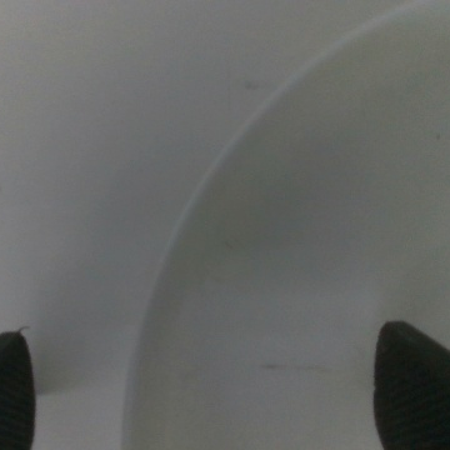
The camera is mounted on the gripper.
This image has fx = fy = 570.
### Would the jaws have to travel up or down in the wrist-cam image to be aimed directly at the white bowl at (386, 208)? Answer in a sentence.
Shift up.

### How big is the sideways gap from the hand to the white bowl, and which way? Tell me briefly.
About 5 cm to the right.

